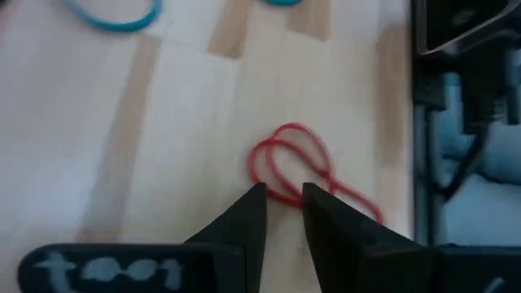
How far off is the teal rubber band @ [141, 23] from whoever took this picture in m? 0.113 m
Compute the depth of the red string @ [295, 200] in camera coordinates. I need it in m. 0.116 m
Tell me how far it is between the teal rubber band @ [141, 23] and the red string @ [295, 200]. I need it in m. 0.102 m
